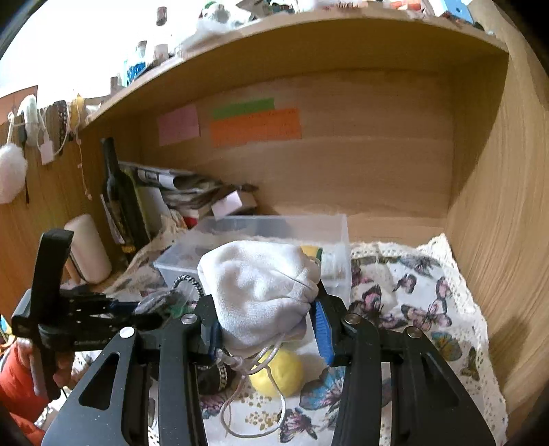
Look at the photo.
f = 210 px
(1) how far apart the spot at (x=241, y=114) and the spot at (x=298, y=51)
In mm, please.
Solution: 220 mm
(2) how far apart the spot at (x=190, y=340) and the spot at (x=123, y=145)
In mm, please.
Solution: 610 mm
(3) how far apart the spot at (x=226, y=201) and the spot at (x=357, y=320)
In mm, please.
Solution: 383 mm
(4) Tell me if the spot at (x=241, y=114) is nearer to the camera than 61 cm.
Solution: yes
